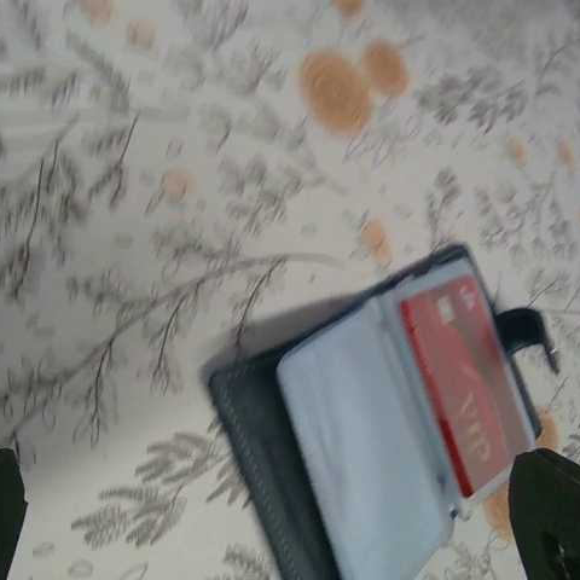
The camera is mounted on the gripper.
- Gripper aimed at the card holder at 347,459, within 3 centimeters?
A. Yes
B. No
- B.
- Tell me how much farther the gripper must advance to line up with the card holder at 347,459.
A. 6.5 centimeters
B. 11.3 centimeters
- A.
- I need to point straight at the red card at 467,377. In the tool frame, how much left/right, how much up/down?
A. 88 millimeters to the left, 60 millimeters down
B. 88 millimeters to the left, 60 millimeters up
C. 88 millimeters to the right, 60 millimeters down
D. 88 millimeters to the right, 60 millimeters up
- C.
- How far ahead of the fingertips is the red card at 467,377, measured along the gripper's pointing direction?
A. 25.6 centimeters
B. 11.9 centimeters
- B.
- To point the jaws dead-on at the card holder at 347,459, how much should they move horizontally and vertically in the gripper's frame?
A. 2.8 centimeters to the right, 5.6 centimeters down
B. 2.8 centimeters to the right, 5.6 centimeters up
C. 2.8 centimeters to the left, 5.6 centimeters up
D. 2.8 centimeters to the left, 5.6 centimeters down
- A.
